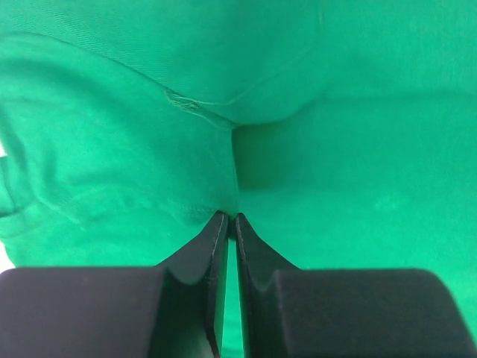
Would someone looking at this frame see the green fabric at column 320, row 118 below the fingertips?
No.
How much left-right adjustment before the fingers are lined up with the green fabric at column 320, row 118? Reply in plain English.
The side offset from the fingertips to the green fabric works out to 4.5cm right.
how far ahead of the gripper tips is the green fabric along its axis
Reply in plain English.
Along where the gripper points, the separation between its tips and the green fabric is 3.5cm.
